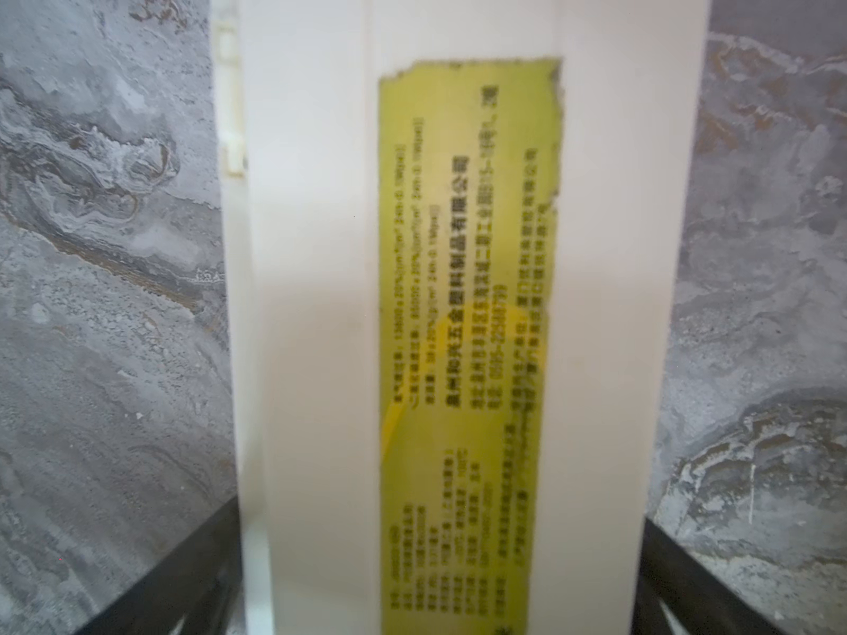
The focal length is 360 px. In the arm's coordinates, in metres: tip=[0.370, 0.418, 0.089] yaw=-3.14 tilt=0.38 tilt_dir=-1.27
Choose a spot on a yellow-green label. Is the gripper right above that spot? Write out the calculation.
Yellow-green label: at (468, 117)
Where the gripper would land: (450, 413)
Gap right in the picture ≈ 0.009 m
Gap up in the picture ≈ 0.082 m
Picture right, in the arm's axes = (cos(yaw), sin(yaw)) = (cos(-3.14), sin(-3.14)) = (-1.000, -0.002)
Picture up, in the arm's axes = (-sin(yaw), cos(yaw)) = (0.002, -1.000)
Move = gap right × picture right + gap up × picture up = 0.009 × (-1.000, -0.002) + 0.082 × (0.002, -1.000) = (-0.009, -0.082) m
Goal = tip + move = (0.370, 0.418) + (-0.009, -0.082) = (0.361, 0.336) m
Length of the move = √((-0.009)² + (-0.082)²) = 0.082 m
Lined up (within 0.02 m)? 0.082 ≥ 0.02, so no
